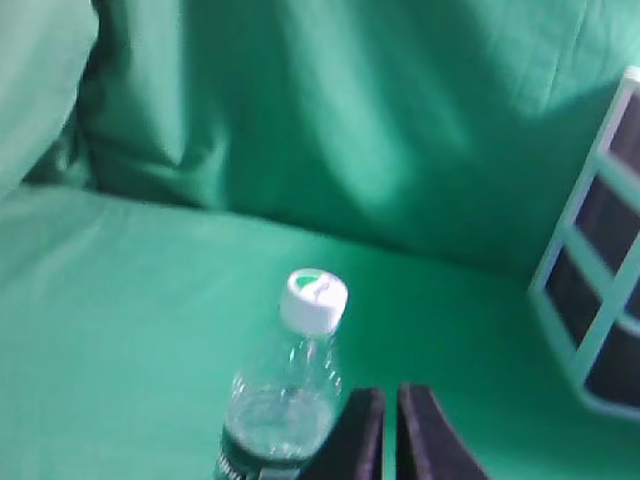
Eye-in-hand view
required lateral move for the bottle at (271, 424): left
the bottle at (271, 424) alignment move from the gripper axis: left: 6cm, then down: 12cm
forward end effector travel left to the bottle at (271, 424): 18cm
